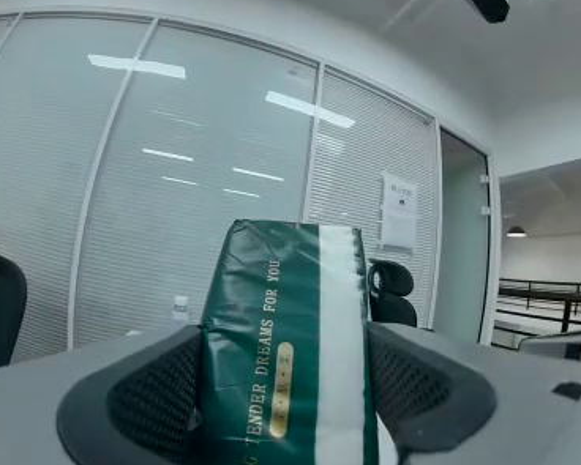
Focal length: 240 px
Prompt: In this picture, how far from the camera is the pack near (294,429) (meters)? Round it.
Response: 0.07 m

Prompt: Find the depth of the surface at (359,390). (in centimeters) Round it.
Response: 8 cm

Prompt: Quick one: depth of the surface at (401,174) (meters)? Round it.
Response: 1.51 m

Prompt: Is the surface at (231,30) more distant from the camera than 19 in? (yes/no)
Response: yes

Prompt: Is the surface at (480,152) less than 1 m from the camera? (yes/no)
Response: no

